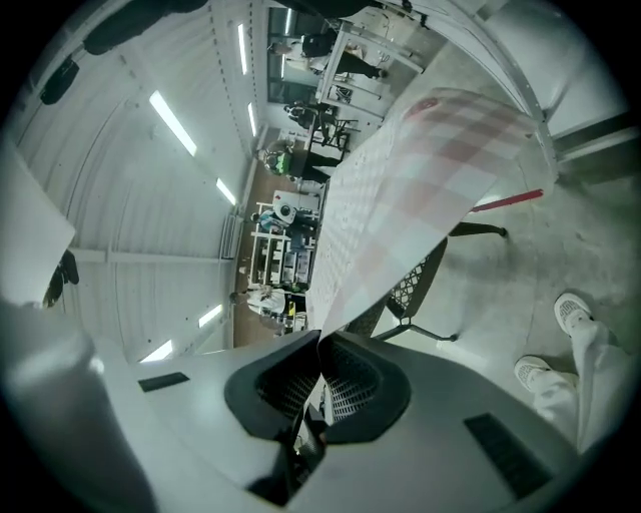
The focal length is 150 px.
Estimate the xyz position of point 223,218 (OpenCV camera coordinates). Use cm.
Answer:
(-191.8, -72.9, 263.3)

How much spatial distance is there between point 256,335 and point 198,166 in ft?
12.704

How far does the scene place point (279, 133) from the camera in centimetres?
330.0

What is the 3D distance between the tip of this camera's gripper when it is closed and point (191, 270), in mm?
2821

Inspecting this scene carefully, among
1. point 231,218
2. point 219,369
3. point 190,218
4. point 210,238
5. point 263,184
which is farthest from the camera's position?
point 263,184

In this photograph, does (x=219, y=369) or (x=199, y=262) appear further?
(x=199, y=262)

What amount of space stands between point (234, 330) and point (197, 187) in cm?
342.5

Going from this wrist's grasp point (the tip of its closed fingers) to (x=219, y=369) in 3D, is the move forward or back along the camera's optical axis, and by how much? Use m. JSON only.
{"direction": "back", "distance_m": 0.050}

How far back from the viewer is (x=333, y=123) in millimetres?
1965

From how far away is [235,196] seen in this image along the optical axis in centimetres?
286.7

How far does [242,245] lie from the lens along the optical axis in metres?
3.383

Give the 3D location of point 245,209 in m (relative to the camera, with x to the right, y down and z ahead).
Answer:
(-1.804, -1.102, 3.315)

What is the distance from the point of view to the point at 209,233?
91.90 inches

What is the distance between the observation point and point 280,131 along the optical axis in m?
3.295

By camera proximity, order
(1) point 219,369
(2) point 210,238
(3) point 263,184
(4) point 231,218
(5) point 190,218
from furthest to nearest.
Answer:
(3) point 263,184 > (4) point 231,218 > (2) point 210,238 > (5) point 190,218 > (1) point 219,369

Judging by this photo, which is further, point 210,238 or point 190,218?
point 210,238

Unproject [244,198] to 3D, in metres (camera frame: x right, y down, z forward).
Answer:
(-1.780, -1.330, 3.180)

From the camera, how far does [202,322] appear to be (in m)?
2.333

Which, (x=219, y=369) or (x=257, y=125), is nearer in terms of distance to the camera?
(x=219, y=369)

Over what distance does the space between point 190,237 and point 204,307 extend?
4.409 ft

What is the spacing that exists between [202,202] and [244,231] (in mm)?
1402

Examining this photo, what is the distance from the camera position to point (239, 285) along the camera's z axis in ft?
11.188

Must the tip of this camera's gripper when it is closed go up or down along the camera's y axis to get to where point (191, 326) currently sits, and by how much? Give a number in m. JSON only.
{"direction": "down", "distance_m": 1.182}

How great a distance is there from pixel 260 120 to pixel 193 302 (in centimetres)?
413.0

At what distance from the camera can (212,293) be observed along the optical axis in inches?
101.78

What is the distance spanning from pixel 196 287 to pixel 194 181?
172.1 centimetres

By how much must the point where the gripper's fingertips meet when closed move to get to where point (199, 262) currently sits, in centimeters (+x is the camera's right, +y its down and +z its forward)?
(-205.2, 5.1, 205.1)
